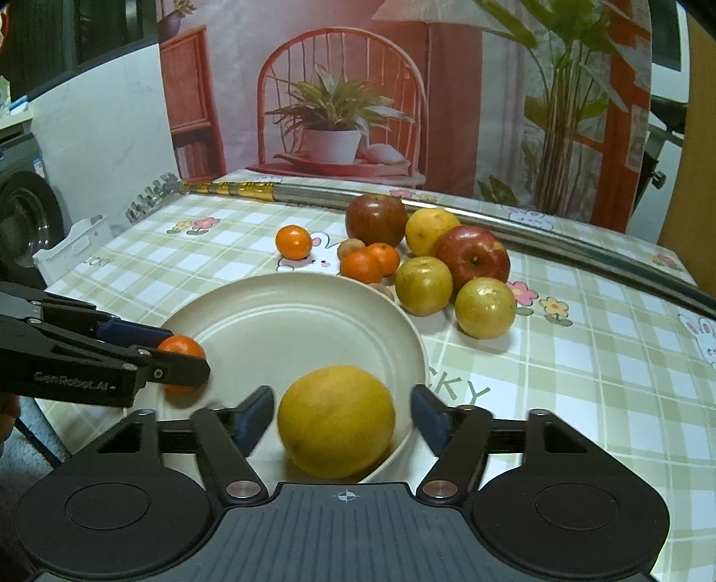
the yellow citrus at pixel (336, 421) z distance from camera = 0.12 m
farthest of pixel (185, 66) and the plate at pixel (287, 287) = pixel (185, 66)
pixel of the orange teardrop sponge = not found
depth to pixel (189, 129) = 0.78 m
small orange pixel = (181, 347)
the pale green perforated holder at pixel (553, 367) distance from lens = not visible
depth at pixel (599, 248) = 0.30 m
